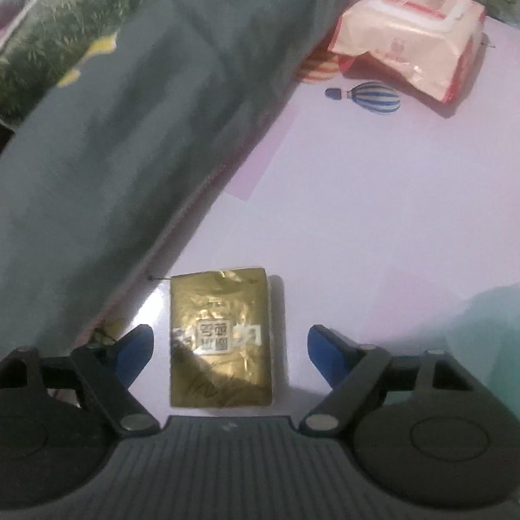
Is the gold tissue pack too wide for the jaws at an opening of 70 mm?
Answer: No
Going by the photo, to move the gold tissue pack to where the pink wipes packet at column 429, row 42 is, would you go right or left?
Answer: Right
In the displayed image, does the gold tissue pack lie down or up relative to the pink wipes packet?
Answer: Down
